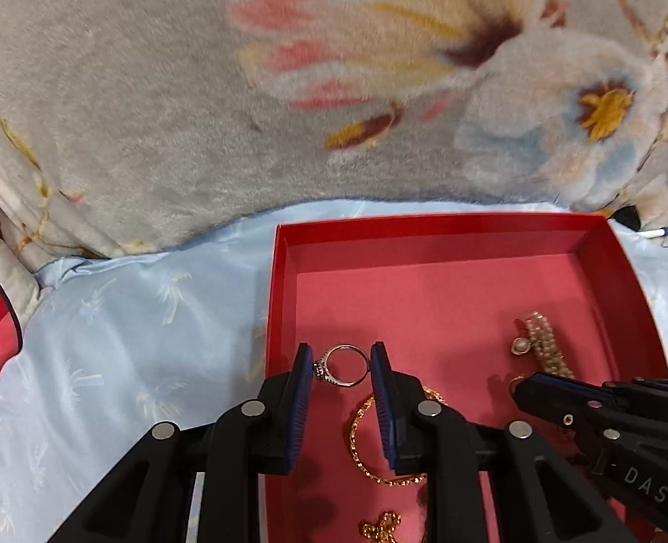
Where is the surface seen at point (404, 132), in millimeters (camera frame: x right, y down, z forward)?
(47, -94, 185)

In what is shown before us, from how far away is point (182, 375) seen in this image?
0.570 feet

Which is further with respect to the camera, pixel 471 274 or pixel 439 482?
pixel 471 274

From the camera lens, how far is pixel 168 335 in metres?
0.191

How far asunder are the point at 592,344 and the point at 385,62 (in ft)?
0.770

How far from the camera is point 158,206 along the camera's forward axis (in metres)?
0.224

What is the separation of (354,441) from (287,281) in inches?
3.90

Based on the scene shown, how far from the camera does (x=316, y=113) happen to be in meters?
0.171

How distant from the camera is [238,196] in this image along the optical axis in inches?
9.10

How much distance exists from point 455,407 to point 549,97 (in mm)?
213

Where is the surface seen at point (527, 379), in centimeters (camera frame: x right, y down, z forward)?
(9.9, 5.6, 12.5)

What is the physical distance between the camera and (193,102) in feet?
0.501

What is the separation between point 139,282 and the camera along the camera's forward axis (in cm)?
23.0

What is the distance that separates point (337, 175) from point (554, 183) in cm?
19.6

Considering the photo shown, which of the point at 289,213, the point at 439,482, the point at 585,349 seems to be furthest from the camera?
the point at 289,213

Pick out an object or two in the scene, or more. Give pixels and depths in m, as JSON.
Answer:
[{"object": "red tray", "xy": [439, 228], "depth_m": 0.175}]

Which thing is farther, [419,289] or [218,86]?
[419,289]

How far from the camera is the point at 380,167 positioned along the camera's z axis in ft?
0.695
